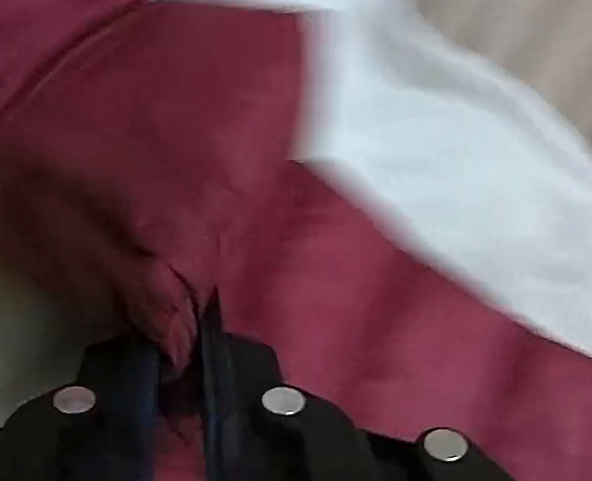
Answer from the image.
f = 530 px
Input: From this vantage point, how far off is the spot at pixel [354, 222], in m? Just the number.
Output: 0.201
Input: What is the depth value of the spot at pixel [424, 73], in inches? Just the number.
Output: 12.8
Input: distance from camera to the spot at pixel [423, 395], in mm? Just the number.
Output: 180
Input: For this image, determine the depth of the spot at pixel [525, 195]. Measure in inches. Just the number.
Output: 11.8
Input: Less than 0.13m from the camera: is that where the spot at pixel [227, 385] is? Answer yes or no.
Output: yes
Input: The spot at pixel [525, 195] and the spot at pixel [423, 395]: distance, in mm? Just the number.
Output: 172
